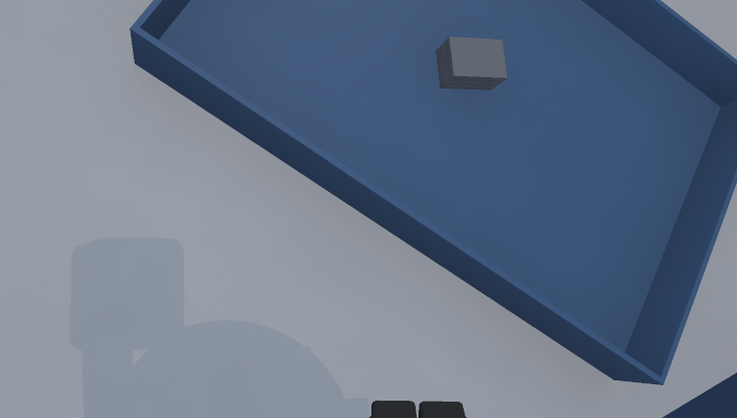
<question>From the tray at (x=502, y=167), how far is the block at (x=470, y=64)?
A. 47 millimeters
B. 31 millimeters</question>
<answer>A.</answer>
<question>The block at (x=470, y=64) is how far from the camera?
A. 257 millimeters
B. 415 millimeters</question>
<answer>A.</answer>
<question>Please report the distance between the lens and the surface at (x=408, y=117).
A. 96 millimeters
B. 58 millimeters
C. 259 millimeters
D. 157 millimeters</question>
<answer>C.</answer>
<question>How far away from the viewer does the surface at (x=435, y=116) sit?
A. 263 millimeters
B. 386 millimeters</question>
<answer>A.</answer>
